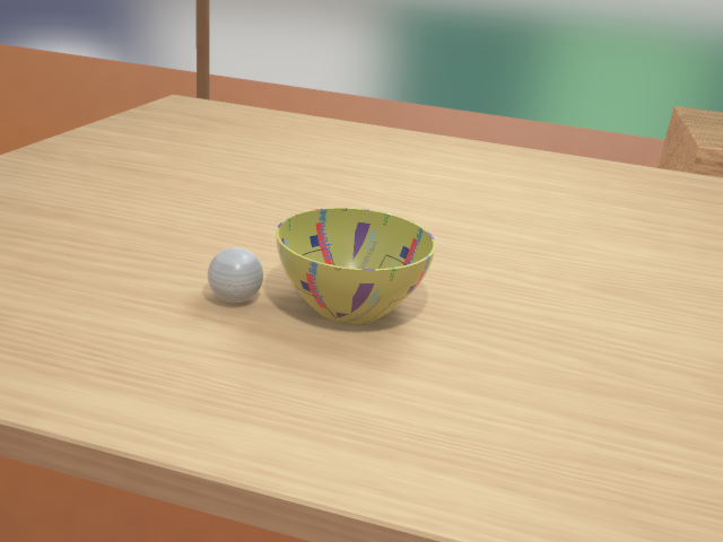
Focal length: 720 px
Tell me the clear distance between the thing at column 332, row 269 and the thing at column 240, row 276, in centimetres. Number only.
1.9

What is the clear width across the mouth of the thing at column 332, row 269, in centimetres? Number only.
12.8

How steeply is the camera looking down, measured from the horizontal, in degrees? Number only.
25

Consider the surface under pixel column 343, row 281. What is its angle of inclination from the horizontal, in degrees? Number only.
78

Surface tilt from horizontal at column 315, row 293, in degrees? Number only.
63

